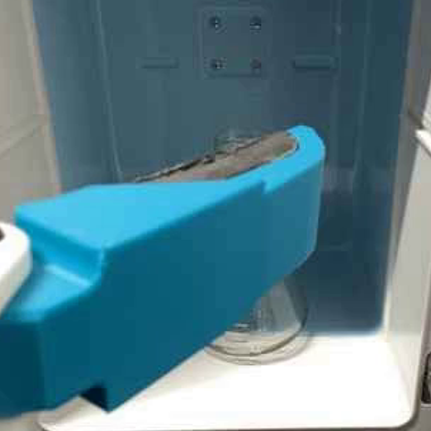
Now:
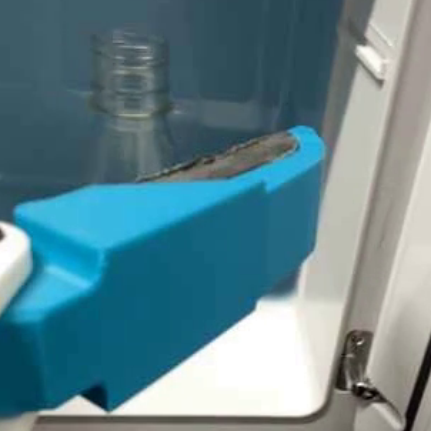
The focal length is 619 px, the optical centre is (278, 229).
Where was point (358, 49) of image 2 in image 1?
[418, 133]
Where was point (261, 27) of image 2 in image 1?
[336, 110]
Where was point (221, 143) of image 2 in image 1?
hidden
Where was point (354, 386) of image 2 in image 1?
out of view
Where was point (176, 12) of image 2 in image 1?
[266, 105]
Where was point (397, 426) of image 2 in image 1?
out of view
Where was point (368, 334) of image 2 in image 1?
out of view
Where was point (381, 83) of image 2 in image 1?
out of view
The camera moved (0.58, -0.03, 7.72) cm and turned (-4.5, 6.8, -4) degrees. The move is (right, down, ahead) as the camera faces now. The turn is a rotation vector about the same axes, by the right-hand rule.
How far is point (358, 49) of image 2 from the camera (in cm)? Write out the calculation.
Same point in image 1: (418, 133)
Lens distortion: small
Without the rotation = (418, 133) rotated by (4.5, -6.8, 4) degrees = (352, 92)
Disparity in y = 92 - 49 = 43 px
Pixels from centre = 92 - 229 = -137 px
Depth = (focal length * move down - pixels from centre * move ahead) / disparity = (619 * (-0.03) - (-137) * 7.72) / 43 = (-18.57 - (-1057.64)) / 43 = 1039.07 / 43 = 24.2 cm
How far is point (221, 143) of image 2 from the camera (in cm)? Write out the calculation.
Same point in image 1: hidden, so can't triangulate
Depth ~ 43.4 cm
